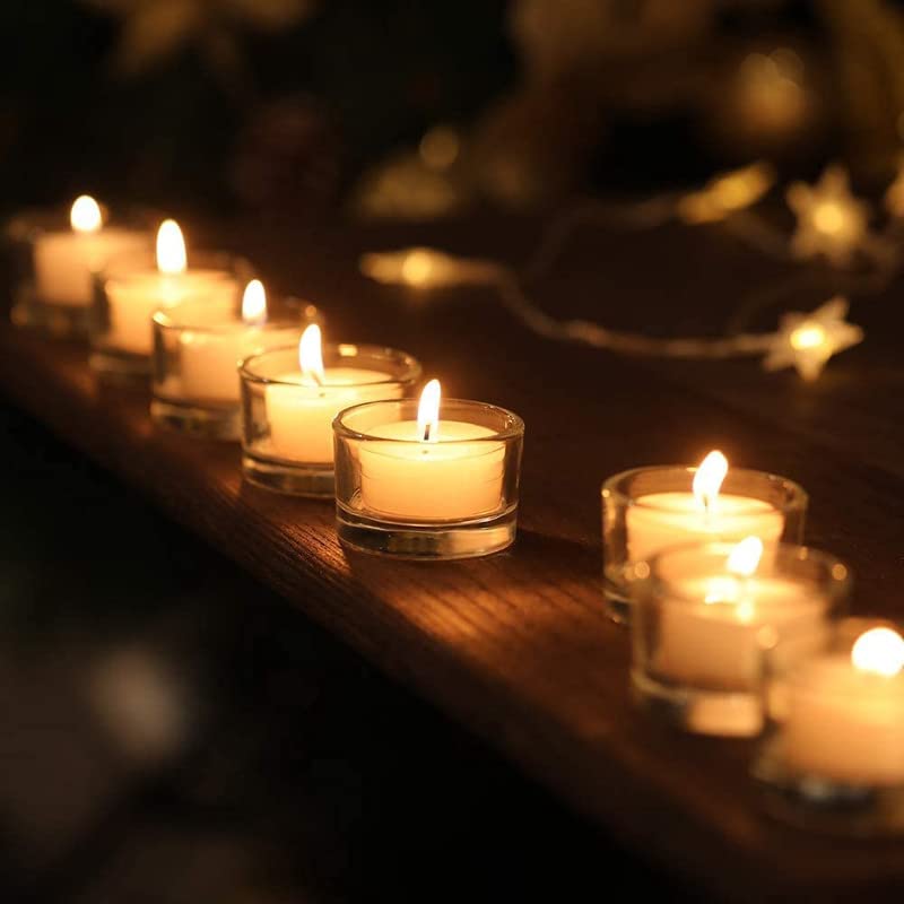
Side to side, the width of the clear glass candle holder located at (723, 627) is about 2 inches.
The real-world length of the glass rim located at (724, 548) comes to approximately 2 inches.
From where the picture was taken, the glass rim located at (724, 548) is about 23 inches away.
